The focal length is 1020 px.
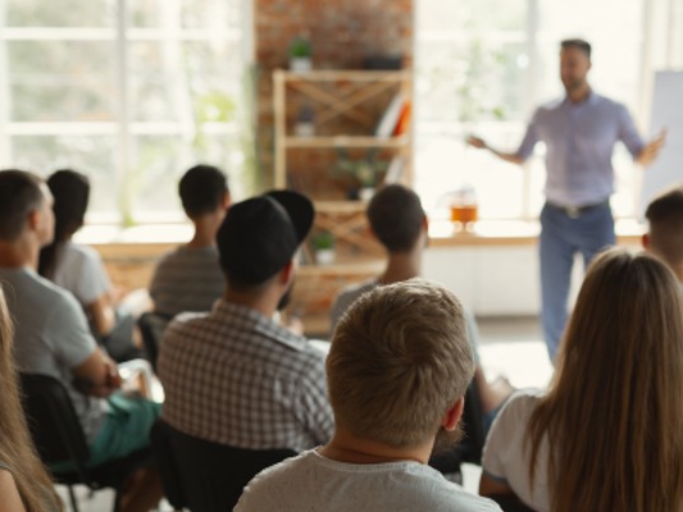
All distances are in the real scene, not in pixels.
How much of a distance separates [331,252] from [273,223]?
4.13 meters

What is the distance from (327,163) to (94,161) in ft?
5.54

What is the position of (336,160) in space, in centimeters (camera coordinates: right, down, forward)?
(-4, -66, 704)

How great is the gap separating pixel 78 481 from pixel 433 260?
4.37 metres

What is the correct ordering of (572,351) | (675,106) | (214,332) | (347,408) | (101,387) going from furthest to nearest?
1. (675,106)
2. (101,387)
3. (214,332)
4. (572,351)
5. (347,408)

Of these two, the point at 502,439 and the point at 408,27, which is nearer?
the point at 502,439

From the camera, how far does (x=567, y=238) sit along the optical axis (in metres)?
5.61

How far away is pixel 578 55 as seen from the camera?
17.8 feet

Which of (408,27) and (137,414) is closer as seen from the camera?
(137,414)

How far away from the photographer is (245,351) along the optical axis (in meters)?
2.55

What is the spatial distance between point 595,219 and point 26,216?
3328mm

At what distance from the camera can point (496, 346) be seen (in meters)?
6.53

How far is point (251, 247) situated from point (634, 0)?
572 cm

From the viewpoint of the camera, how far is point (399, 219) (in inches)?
130

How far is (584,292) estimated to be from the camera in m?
2.07

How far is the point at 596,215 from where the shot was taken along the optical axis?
5.57 metres

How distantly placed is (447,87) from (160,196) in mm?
2216

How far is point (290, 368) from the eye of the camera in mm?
2519

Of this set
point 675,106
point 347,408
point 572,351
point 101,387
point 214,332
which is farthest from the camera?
point 675,106

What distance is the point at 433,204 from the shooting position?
297 inches

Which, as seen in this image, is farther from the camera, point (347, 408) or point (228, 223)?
point (228, 223)

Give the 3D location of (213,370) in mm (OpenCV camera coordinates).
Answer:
(-322, 288, 2569)

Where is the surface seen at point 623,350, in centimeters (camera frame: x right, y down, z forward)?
(54, 18, 198)
